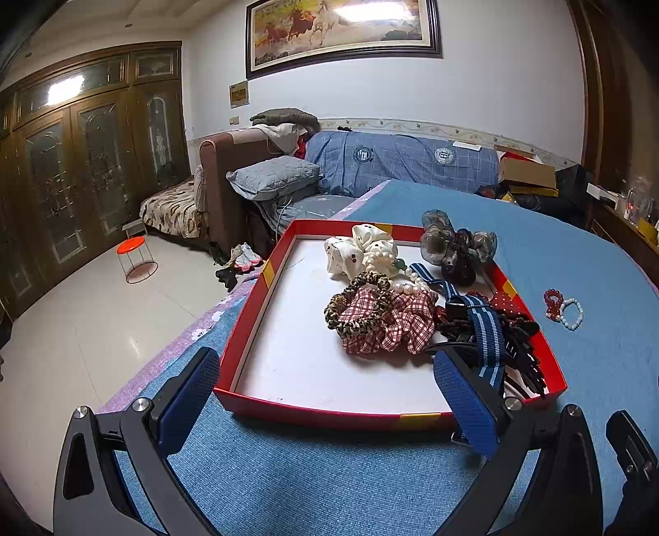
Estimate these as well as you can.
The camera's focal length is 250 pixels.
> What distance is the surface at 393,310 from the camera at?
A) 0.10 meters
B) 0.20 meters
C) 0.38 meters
B
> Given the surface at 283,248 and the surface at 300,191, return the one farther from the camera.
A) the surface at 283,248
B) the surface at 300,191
B
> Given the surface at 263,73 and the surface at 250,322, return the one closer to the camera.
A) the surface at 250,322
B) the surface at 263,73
A
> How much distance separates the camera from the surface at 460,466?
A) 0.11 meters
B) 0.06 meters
A
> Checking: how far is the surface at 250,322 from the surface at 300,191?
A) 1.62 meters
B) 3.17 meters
A
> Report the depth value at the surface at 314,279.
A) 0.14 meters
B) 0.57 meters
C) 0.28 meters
C
